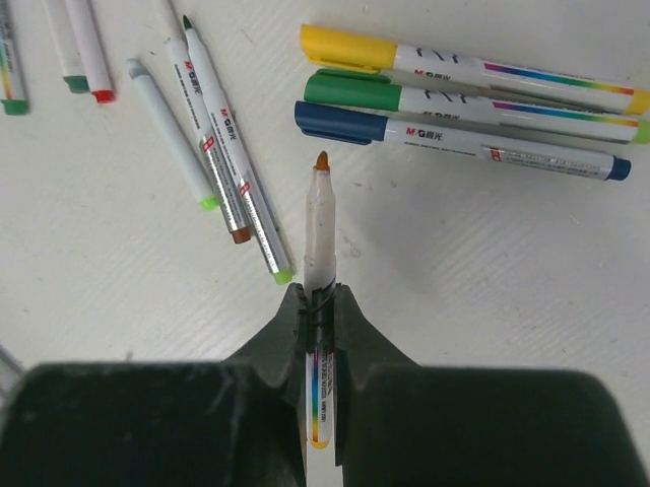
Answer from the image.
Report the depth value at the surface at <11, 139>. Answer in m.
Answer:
Around 0.223 m.
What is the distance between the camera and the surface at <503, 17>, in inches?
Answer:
Around 6.3 in.
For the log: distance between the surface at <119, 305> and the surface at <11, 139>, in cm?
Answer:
Around 11.2 cm.
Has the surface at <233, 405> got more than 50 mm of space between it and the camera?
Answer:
No.
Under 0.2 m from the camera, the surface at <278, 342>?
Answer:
Yes.
